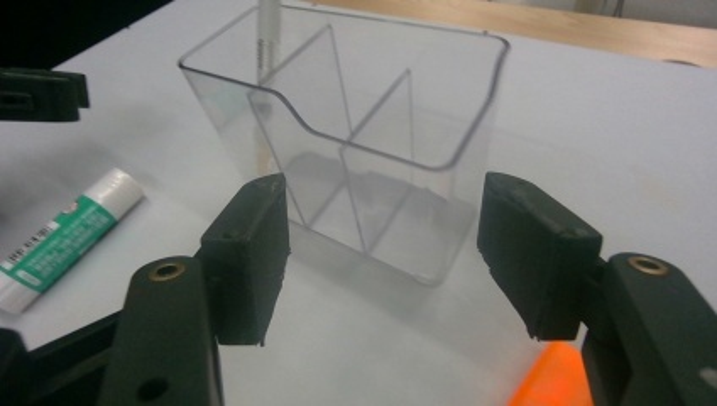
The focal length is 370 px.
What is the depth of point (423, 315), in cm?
17.9
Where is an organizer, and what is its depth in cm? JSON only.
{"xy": [381, 117], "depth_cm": 15.9}
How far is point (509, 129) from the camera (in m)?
0.25
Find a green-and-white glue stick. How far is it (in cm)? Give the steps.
Pixel: (32, 266)
Opposite edges: (49, 223), (79, 258)
Apparent span = √((79 − 49)² + (258 − 223)²) = 46 px
True span ≈ 2.6 cm
Distance = focal length × true span / apparent span = 370 × 2.6 / 46 = 20.9 cm
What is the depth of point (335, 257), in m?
0.21
